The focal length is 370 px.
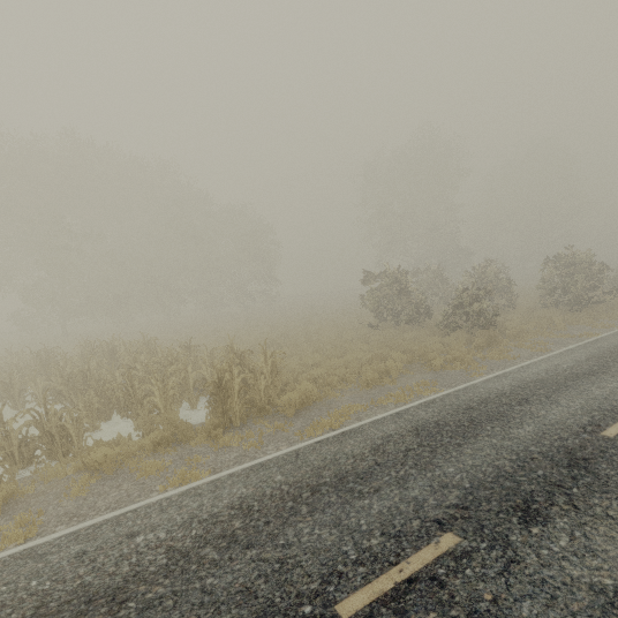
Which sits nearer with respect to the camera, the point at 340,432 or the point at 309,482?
the point at 309,482

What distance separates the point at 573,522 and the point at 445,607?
217 cm

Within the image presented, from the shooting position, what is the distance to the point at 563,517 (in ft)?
15.0

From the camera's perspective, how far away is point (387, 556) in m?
4.13

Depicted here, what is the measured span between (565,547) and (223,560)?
394cm

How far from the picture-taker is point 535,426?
23.5 feet

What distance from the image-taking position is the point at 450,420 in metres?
7.87

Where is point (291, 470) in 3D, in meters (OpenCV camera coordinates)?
(-0.32, 2.88, 6.34)

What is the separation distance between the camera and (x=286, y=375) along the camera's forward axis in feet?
40.1

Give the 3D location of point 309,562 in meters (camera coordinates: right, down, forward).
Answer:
(0.00, 2.97, 4.13)

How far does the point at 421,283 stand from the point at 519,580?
25.3 metres

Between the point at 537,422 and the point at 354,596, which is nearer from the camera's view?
the point at 354,596

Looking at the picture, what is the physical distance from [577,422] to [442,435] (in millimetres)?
2543

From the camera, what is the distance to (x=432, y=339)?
1641 cm

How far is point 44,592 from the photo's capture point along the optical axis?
13.1ft

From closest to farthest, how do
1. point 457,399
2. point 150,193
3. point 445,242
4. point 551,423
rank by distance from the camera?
point 551,423, point 457,399, point 150,193, point 445,242

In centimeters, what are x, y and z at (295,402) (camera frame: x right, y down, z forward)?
(-38, 260, 994)

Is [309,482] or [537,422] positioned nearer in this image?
[309,482]

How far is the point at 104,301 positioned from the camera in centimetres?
3157

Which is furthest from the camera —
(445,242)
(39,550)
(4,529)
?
(445,242)

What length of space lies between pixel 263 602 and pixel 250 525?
1.32 meters
